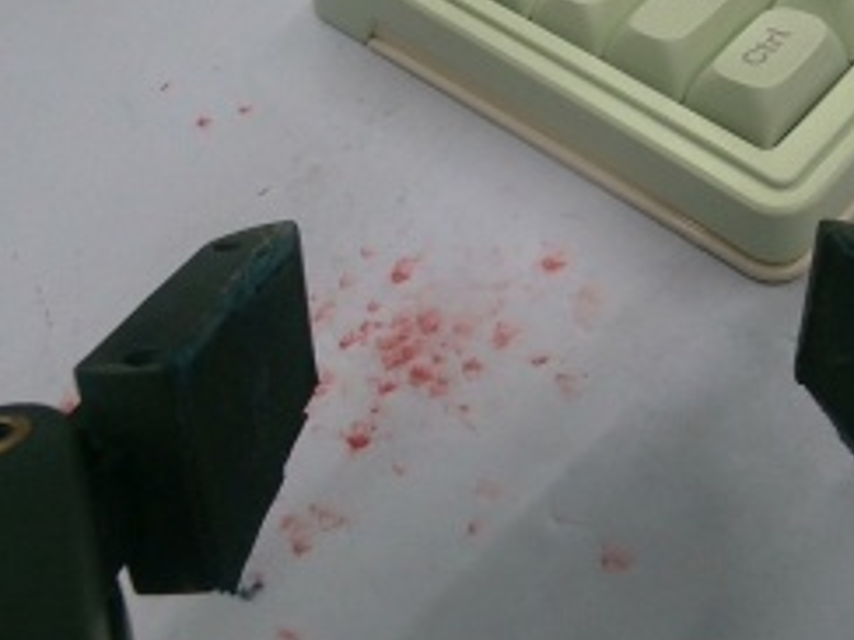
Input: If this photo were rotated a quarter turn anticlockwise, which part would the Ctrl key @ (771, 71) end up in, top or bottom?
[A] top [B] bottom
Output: A
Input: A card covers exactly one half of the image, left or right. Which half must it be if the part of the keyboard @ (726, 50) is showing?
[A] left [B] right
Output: A
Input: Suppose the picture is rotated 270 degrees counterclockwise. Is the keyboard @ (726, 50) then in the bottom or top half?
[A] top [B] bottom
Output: B
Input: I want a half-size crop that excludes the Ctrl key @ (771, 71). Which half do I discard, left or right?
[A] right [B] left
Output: A
